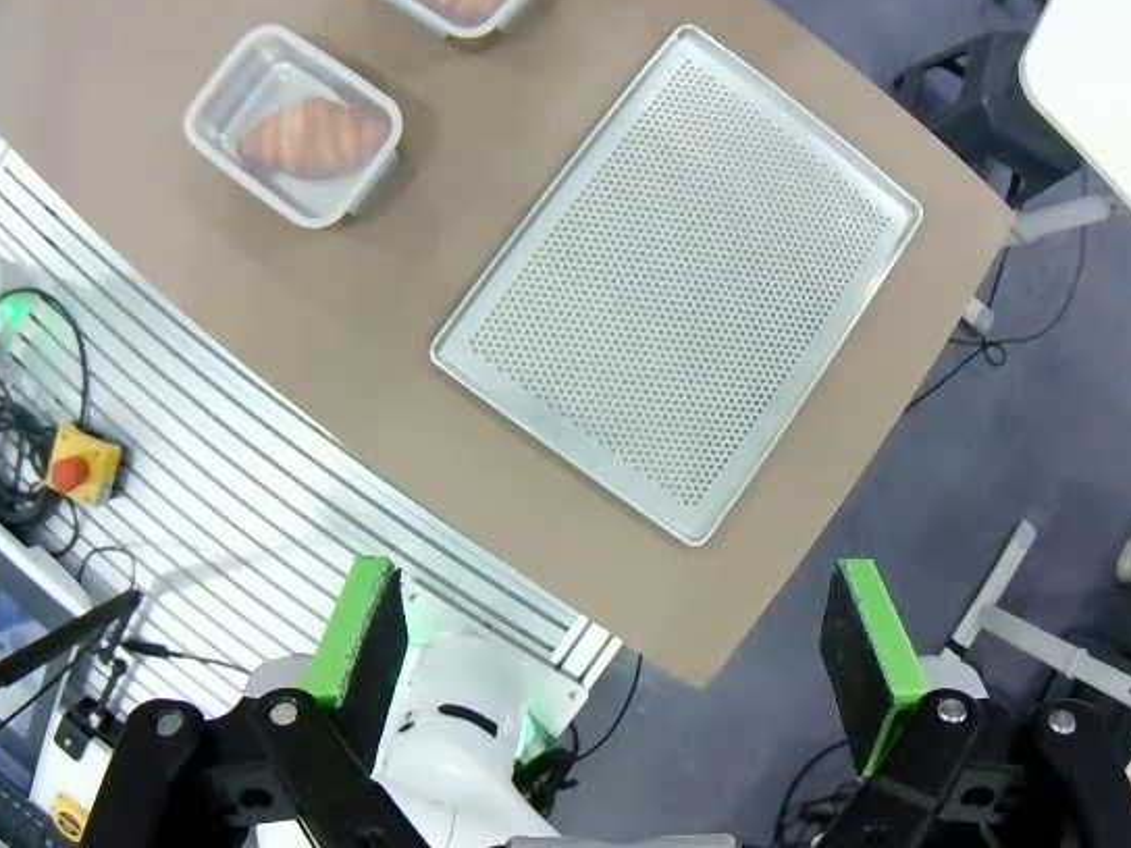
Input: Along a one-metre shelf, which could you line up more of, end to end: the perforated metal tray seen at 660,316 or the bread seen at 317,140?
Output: the bread
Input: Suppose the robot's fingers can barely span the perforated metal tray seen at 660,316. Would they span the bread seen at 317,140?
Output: yes
